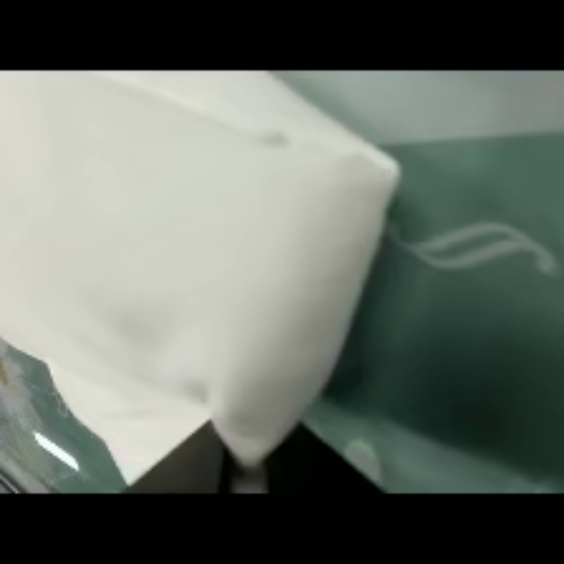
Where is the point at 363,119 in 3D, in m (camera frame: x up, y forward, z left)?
(0.037, 0.110, -0.023)

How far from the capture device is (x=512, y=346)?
10.9 cm

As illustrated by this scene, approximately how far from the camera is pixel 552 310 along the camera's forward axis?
10.1 centimetres

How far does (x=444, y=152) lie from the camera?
0.333 ft

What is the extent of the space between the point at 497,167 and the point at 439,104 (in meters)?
0.015

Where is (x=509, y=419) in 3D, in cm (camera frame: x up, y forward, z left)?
(-2.1, 11.7, -5.3)

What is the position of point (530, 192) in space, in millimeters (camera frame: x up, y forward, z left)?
(20, 94, -46)

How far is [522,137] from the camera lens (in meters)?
0.091

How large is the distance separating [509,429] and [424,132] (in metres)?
0.062

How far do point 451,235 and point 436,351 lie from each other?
0.027 metres

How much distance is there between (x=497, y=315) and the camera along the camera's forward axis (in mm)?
108

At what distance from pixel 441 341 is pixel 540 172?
40 millimetres

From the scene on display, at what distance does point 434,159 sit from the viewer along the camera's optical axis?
0.340 feet

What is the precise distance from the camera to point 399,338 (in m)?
0.128

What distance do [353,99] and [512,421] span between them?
71 mm

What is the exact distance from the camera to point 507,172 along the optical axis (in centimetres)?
9.5

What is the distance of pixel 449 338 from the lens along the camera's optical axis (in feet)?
0.387

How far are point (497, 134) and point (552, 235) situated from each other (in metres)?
0.019
